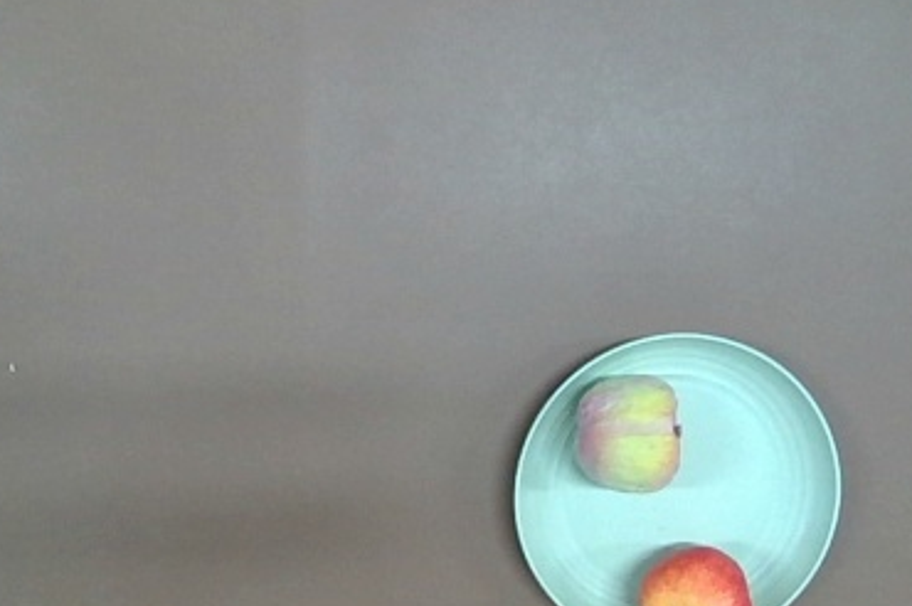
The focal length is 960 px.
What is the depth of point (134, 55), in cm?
63.3
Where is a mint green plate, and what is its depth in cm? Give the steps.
Position in the image: (757, 486)
Edge pixels: (517, 518), (836, 456)
Size in pixels = √((836 - 517)² + (518 - 456)²) = 325 px
Real size ≈ 22.2 cm
Distance from the camera = focal length × real size / size in pixels = 960 × 22.2 / 325 = 65.6 cm
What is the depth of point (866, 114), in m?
0.64
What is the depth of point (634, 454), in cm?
59.0
